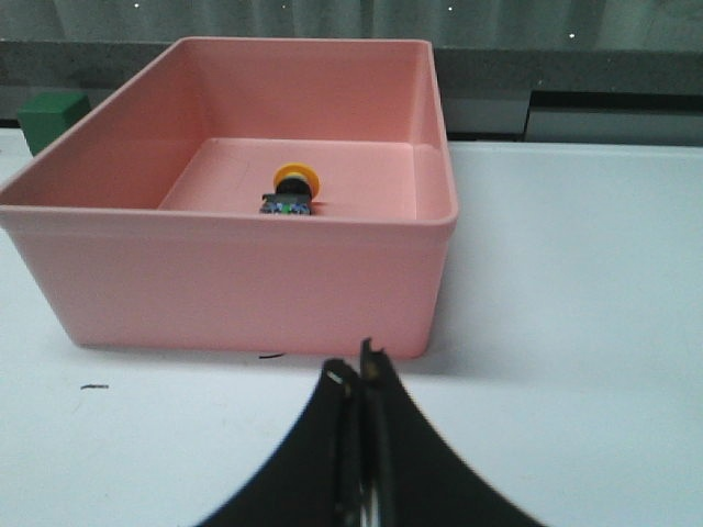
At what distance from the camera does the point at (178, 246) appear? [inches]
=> roughly 10.8 in
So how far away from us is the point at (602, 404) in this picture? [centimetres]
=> roughly 29.6 cm
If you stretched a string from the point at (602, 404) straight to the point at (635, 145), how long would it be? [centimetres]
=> roughly 37.2 cm
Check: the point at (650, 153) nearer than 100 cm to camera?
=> yes
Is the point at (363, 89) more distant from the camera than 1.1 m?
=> no
